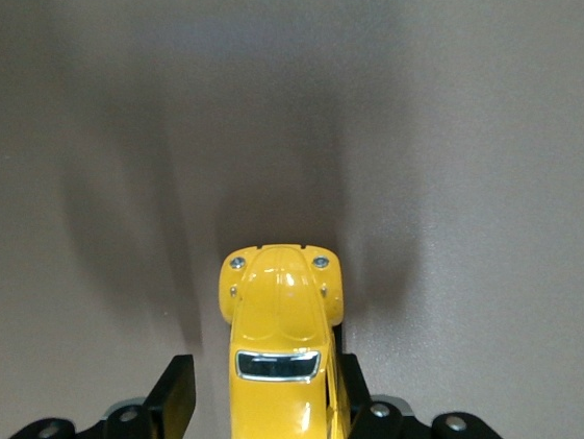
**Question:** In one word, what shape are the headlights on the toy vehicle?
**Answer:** Round

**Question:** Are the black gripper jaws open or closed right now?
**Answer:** They are open

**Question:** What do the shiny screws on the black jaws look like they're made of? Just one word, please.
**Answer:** Metal

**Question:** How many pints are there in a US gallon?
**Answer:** There are eight pints in a US gallon.

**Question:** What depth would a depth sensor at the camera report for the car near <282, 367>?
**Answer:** approx. 13.0cm

